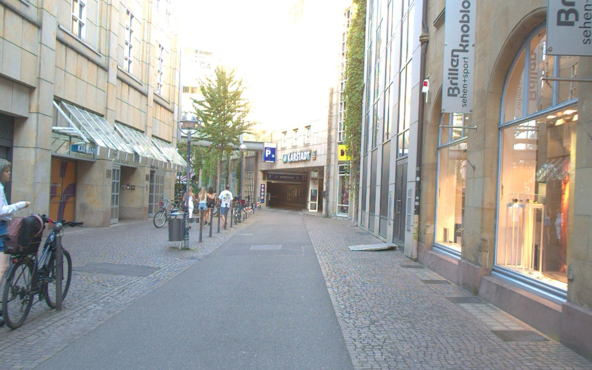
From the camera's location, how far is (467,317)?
273 inches

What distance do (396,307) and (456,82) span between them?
382 centimetres

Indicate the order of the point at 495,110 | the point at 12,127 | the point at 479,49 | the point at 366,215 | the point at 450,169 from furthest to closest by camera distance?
the point at 366,215
the point at 12,127
the point at 450,169
the point at 479,49
the point at 495,110

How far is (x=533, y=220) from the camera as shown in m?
8.60

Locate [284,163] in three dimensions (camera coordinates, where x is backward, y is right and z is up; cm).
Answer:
(-4426, -88, 165)

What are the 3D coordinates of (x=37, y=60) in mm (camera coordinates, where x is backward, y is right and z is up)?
(-14925, -6914, 3171)

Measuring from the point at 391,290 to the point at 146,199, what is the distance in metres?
18.7

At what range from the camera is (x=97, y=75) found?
19.3 meters

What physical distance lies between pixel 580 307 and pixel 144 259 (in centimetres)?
928

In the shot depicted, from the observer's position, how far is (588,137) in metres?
5.64

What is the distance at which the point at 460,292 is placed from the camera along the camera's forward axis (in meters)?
8.84

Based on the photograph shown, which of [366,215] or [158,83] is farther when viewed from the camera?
[158,83]

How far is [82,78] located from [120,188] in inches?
320

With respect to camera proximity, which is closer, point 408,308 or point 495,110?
point 408,308

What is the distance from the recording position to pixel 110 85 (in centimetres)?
2040

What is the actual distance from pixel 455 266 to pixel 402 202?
4.96 meters

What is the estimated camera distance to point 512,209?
8.66 meters

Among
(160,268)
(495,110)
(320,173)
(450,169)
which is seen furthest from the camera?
(320,173)

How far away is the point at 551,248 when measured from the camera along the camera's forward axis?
24.6 feet

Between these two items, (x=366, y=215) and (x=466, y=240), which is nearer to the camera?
(x=466, y=240)

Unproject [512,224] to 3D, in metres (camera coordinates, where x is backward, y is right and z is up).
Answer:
(-8.69, 3.35, -0.58)

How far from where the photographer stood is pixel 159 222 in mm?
25337

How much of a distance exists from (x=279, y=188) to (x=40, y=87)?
149 feet
